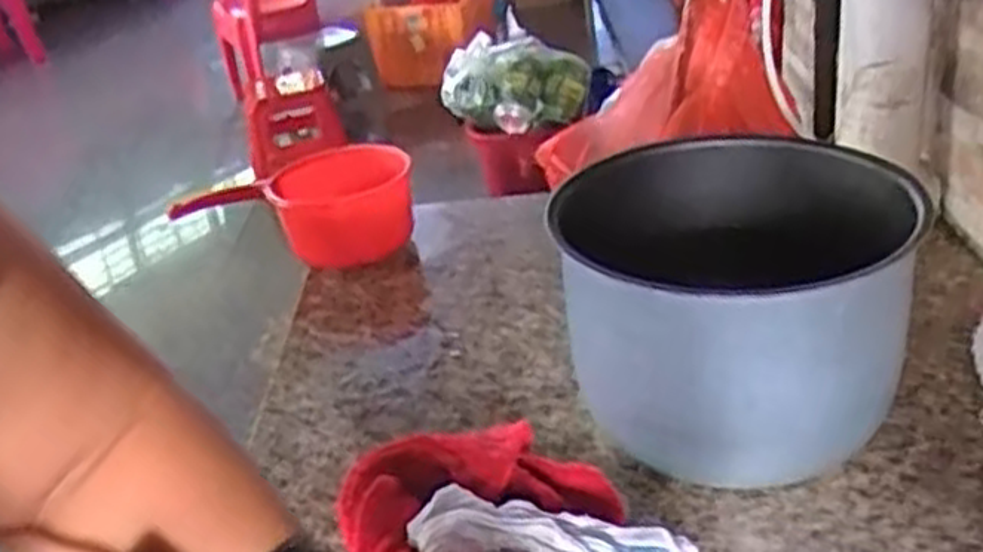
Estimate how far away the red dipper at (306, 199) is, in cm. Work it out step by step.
Edges: (167, 216), (412, 167)
Physical size ≈ 24.3 cm
Apparent size = sqrt((412 - 167)^2 + (216 - 167)^2) = 250 px
Focal length ≈ 1020 px
Depth = focal length * physical size / apparent size = 1020 * 24.3 / 250 = 99.1 cm
